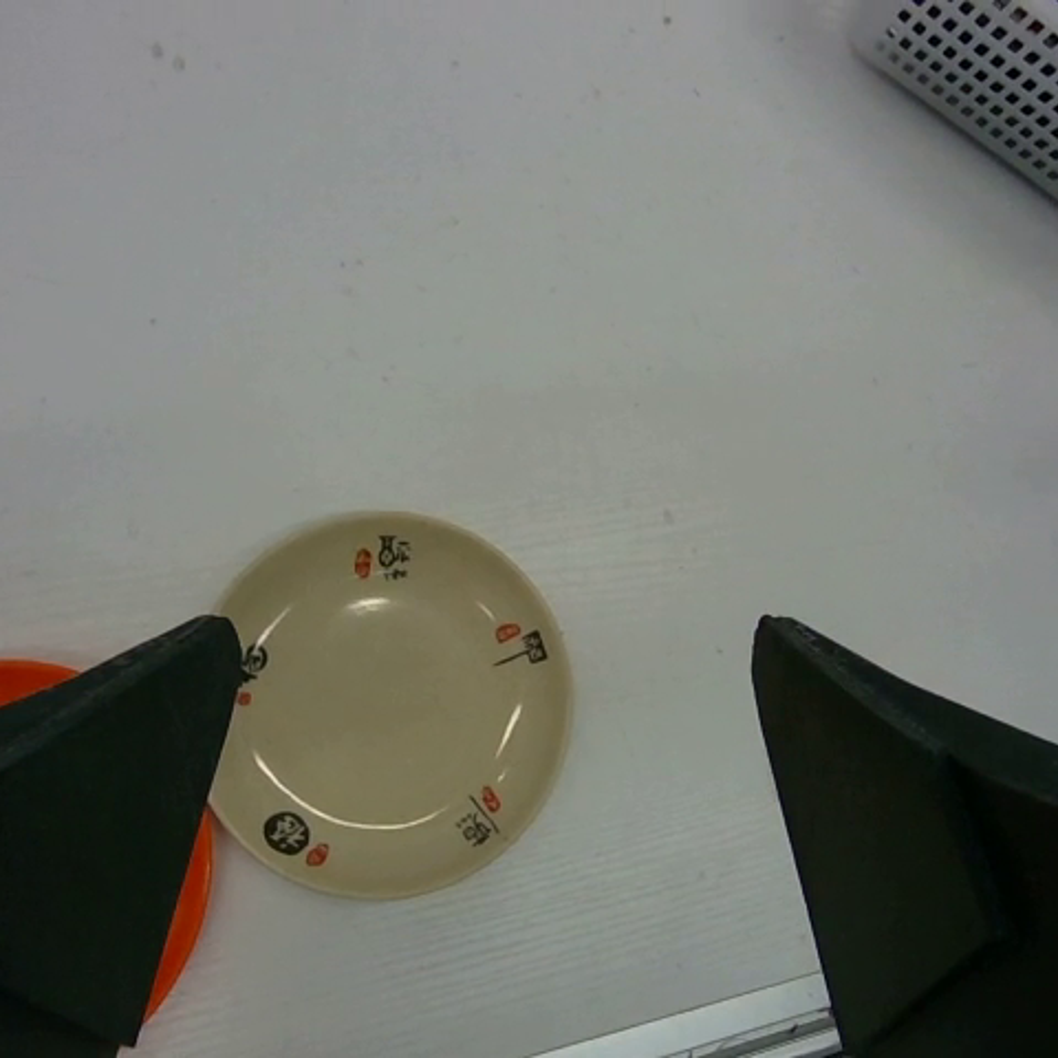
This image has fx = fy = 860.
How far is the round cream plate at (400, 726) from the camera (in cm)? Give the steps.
Actual size ≈ 14.9 cm
Edges: (384, 895), (402, 514)
Size in the image = √((402 - 384)² + (895 - 514)²) = 381 px
Distance from the camera = focal length × actual size / size in the image = 860 × 14.9 / 381 = 33.6 cm
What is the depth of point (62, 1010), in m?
0.10
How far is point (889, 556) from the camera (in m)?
0.42
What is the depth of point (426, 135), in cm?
41.6
